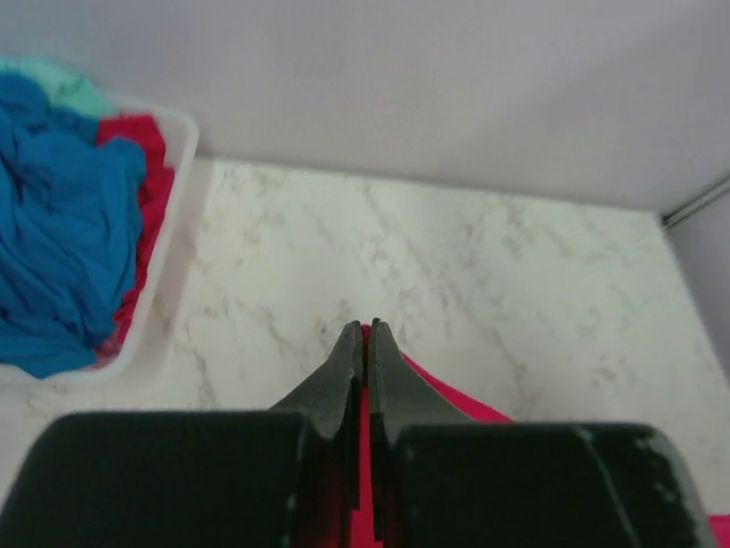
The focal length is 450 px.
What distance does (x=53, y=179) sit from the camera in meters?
0.424

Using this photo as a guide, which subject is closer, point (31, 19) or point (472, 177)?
point (31, 19)

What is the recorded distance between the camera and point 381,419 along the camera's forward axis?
0.071m

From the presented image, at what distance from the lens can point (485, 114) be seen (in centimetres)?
63.6

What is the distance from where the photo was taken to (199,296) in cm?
56.1

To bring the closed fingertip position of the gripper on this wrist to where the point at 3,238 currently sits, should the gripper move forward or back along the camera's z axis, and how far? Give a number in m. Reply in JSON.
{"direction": "forward", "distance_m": 0.240}

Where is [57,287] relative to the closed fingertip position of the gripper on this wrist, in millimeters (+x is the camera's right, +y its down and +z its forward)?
(-286, -8, 256)

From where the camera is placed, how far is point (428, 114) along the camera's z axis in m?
0.626

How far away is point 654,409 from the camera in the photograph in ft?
2.254

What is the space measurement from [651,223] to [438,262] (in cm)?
50.6

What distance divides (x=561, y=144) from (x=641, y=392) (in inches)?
16.16

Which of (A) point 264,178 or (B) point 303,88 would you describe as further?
(A) point 264,178

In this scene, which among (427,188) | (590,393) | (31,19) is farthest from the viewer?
(427,188)

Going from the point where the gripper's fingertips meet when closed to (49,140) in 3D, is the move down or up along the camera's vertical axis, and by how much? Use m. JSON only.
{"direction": "up", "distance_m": 0.149}

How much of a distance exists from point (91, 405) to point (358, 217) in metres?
0.419

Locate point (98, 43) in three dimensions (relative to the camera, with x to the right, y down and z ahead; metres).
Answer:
(-0.302, -0.257, 0.489)

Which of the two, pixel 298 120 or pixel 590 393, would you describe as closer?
pixel 298 120

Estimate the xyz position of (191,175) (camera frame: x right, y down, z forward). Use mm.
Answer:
(-257, -143, 633)

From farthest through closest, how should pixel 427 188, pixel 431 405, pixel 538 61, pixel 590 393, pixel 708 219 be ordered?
pixel 708 219
pixel 427 188
pixel 590 393
pixel 538 61
pixel 431 405

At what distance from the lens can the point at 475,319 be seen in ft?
2.183

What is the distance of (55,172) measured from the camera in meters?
0.425

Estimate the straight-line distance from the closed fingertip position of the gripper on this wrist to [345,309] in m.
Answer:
0.464

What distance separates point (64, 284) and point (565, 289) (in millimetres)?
693

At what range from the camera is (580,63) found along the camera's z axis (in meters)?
0.569

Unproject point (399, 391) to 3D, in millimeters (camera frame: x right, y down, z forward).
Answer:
(6, 22, 87)

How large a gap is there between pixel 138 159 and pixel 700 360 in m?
0.912

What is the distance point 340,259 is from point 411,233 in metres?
0.129
